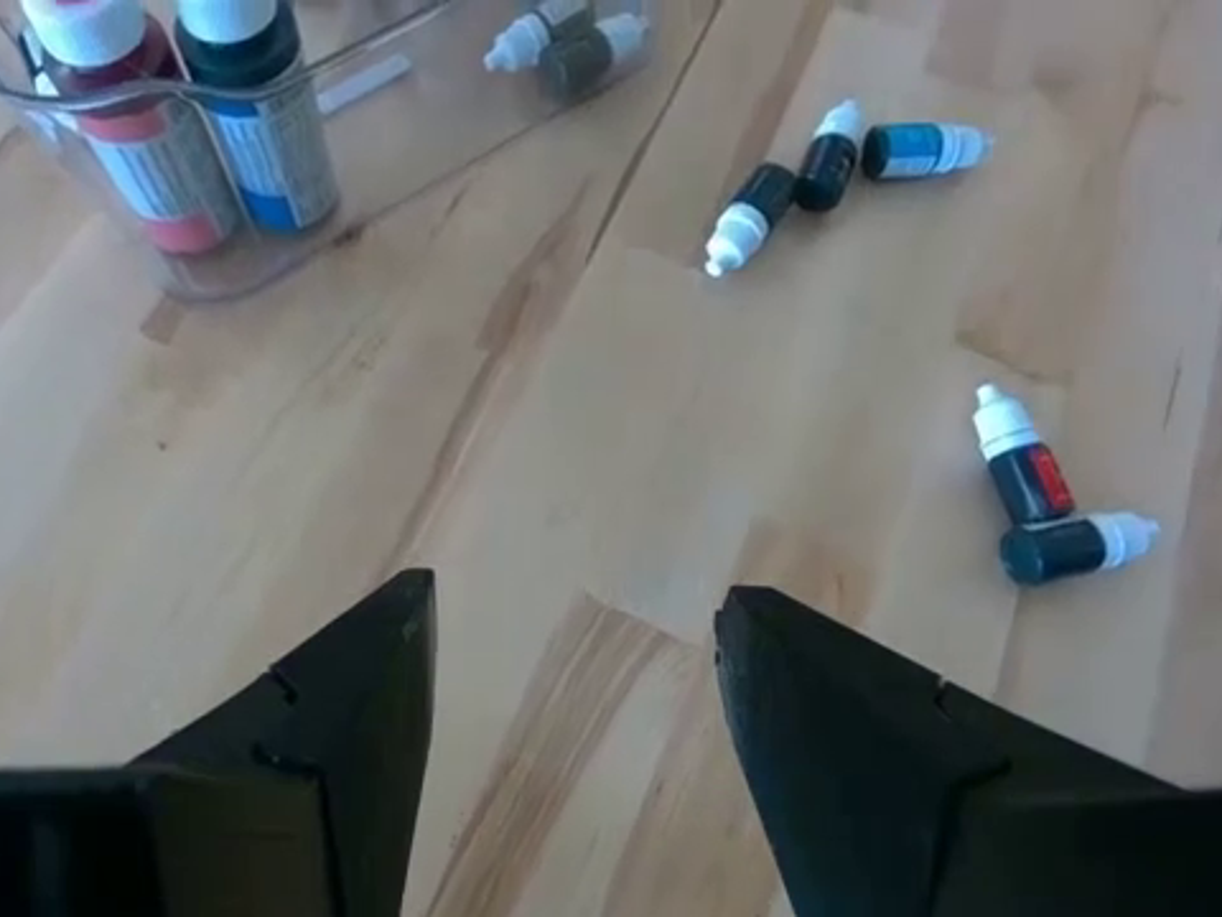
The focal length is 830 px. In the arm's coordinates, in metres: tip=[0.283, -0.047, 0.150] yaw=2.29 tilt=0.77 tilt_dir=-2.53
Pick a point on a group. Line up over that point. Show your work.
Group: at (838, 166)
Spot straight below the gripper: (499, 733)
Gap right in the picture ≈ 0.122 m
Gap up in the picture ≈ 0.197 m
Picture right, in the arm's axes = (cos(yaw), sin(yaw)) = (cos(2.29), sin(2.29)) = (-0.659, 0.752)
Picture up, in the arm's axes = (-sin(yaw), cos(yaw)) = (-0.752, -0.659)
Move = gap right · picture right + gap up · picture up = 0.122 · (-0.659, 0.752) + 0.197 · (-0.752, -0.659) = (-0.229, -0.038) m
New position = tip + move = (0.283, -0.047) + (-0.229, -0.038) = (0.054, -0.085) m
Distance to move = √((-0.229)² + (-0.038)²) = 0.232 m
Lined up to begin with (within 0.02 m)? 0.232 ≥ 0.02, so no
